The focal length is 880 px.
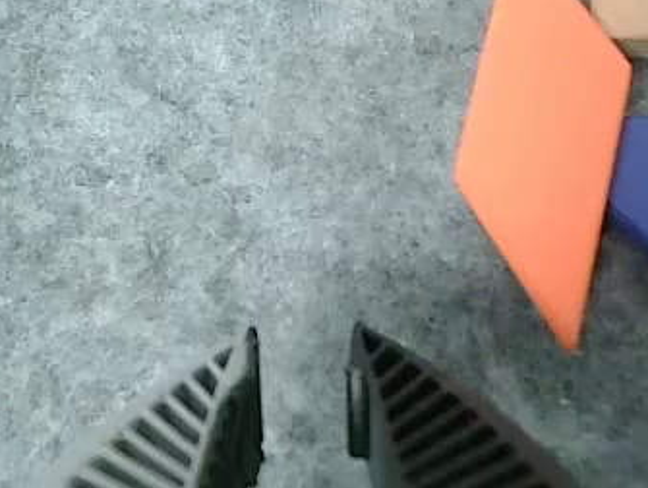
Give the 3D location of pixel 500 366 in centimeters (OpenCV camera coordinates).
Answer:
(3.0, 2.1, 14.9)

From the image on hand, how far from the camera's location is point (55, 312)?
0.553 ft

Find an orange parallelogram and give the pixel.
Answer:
(546,132)

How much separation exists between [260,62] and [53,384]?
0.072 metres

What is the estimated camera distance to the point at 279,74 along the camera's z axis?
0.166 m

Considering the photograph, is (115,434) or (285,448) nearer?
(115,434)

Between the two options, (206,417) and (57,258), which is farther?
(57,258)

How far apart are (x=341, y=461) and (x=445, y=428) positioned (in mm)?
54

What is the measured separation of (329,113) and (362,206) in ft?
0.059

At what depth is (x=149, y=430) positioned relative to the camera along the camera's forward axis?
104mm

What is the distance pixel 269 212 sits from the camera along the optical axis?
163 millimetres

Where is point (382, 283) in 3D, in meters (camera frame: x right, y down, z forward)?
(0.010, 0.007, 0.158)

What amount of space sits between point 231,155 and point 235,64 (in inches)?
0.72

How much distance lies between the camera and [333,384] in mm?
156

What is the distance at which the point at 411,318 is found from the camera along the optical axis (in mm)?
156

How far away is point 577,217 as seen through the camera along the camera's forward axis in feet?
0.467

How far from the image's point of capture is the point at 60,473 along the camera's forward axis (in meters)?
0.096
